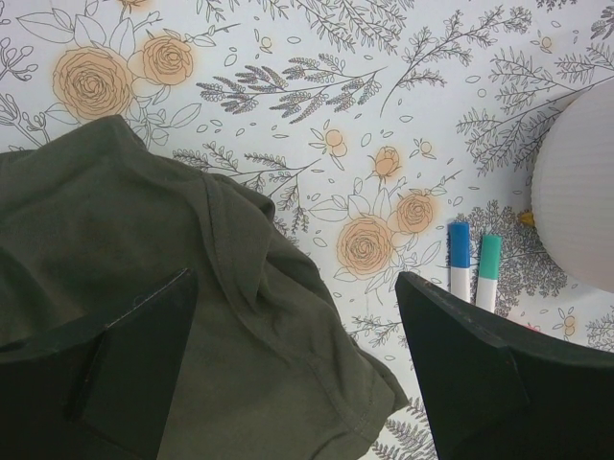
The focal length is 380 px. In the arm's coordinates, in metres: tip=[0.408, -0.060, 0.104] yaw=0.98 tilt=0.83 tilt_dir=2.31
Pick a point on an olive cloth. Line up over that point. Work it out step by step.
Olive cloth: at (103, 216)
Going straight down, the gripper lands at: (270, 257)
Error right in the picture ≈ -0.083 m
Error up in the picture ≈ 0.024 m
Picture right, in the arm's axes = (cos(yaw), sin(yaw)) = (cos(0.98), sin(0.98)) = (0.557, 0.830)
Picture up, in the arm's axes = (-sin(yaw), cos(yaw)) = (-0.830, 0.557)
Move = error right · picture right + error up · picture up = -0.083 · (0.557, 0.830) + 0.024 · (-0.830, 0.557) = (-0.066, -0.056) m
New position = tip + move = (0.408, -0.060) + (-0.066, -0.056) = (0.342, -0.116) m
Distance to move = √((-0.066)² + (-0.056)²) = 0.087 m
Lined up before moving (within 0.02 m)? 0.087 ≥ 0.02, so no
